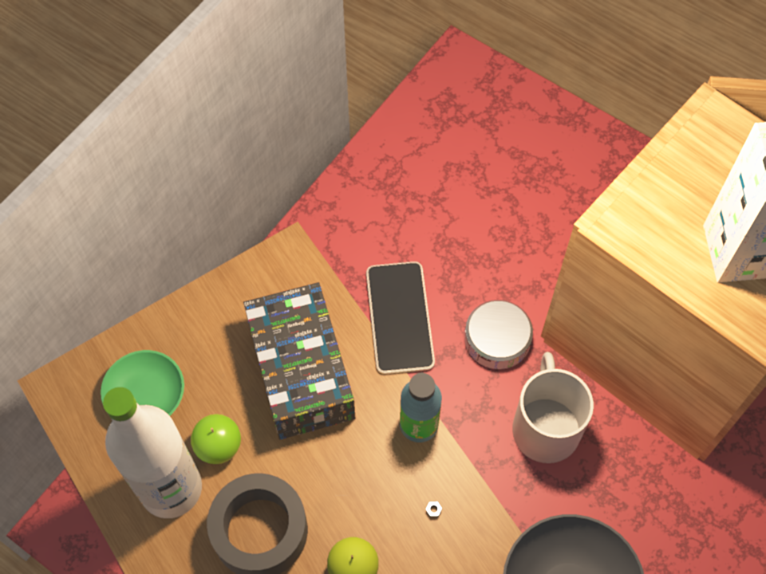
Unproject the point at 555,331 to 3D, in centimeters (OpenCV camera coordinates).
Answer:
(21.5, 5.5, 143.1)

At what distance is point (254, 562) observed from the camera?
4.290 feet

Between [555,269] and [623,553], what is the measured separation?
0.388 meters

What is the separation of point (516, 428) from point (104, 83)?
144.8 centimetres

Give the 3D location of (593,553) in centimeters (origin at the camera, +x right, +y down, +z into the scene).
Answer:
(24.7, 31.3, 134.9)

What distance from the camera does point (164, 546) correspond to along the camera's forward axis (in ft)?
4.476

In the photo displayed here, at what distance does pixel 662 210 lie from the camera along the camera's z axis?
1223mm

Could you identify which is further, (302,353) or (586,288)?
(302,353)

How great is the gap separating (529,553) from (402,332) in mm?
320

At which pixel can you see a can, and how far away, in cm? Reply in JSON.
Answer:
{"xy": [498, 334], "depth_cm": 144.7}

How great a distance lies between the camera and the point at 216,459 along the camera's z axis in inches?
54.08

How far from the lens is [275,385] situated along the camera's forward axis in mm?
1379

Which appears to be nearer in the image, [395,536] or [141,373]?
[395,536]

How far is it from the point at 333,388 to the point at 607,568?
38.4 cm

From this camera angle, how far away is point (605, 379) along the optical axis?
1.431 metres

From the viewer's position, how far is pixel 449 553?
1.359 m

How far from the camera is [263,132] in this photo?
1.878 metres

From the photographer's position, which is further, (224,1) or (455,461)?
(224,1)

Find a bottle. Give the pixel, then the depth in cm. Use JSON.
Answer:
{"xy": [151, 455], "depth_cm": 120.0}
